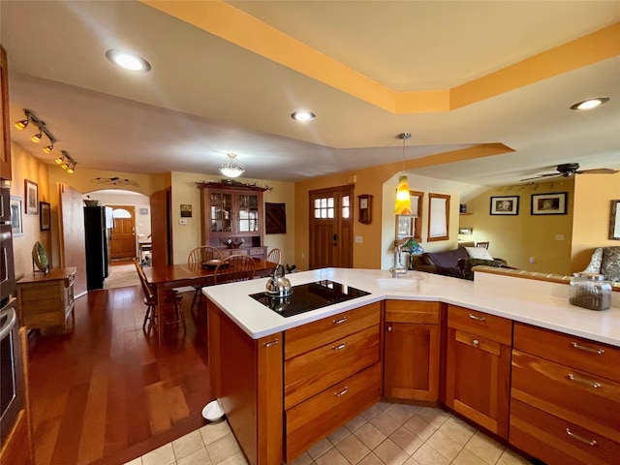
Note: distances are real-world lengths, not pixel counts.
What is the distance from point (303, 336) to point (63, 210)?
4.52 meters

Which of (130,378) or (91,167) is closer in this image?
(130,378)

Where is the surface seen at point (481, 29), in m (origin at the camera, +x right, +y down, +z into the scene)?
(0.79, -0.94, 1.18)

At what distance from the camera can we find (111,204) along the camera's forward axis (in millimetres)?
8422

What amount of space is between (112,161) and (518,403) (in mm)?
5306

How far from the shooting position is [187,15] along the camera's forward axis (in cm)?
95

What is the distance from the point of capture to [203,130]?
2.56 metres

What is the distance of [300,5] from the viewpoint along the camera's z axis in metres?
1.05

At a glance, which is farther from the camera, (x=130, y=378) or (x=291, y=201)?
(x=291, y=201)

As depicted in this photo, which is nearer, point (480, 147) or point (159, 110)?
point (159, 110)

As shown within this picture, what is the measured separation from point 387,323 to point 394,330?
0.24 ft

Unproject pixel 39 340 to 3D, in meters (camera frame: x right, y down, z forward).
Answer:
(-3.03, 1.21, 2.86)

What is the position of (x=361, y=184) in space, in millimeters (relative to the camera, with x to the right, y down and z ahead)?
(951, -880, 4680)

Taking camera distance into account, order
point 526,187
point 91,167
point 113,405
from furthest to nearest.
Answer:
point 526,187
point 91,167
point 113,405

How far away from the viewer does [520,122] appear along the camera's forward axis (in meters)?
1.98

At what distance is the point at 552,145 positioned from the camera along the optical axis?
2734 mm

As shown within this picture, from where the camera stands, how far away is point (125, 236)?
8.64 metres

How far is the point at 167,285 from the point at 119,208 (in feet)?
25.5

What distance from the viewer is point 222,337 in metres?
1.67

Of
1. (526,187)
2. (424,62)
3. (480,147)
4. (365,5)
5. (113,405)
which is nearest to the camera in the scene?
(365,5)

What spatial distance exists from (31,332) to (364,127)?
429 cm

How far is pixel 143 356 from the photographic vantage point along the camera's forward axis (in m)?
2.54

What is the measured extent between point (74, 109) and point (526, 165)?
543cm
